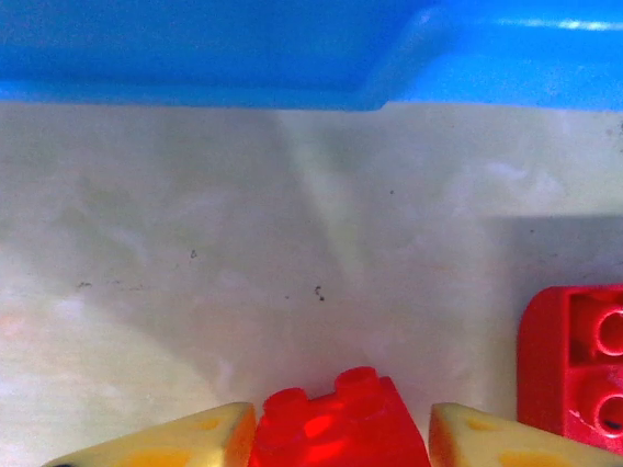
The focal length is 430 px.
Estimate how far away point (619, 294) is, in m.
0.085
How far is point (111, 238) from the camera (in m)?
0.093
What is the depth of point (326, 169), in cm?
9.5
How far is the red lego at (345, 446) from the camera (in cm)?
8.0
